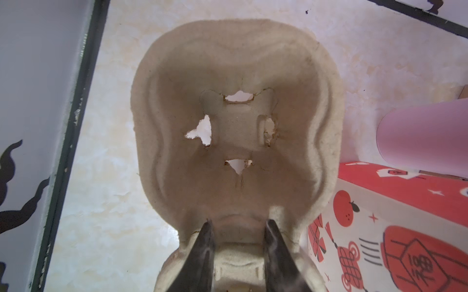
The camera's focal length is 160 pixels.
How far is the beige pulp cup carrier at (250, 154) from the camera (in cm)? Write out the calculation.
Physical size ≈ 10.6 cm
Opposite edges: (138, 156), (339, 154)
Size in the image = √((339 - 138)² + (156 - 154)²) = 201 px
Distance = focal length × physical size / size in the image = 160 × 10.6 / 201 = 8.4 cm
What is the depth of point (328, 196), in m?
0.090
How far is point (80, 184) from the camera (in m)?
0.268
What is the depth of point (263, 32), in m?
0.078
